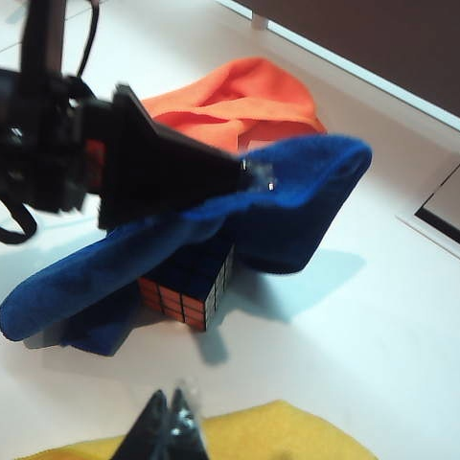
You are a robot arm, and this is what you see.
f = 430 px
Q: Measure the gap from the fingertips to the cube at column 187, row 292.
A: 8.6 in
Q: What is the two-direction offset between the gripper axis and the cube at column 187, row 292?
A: left: 0.5 in / down: 4.8 in
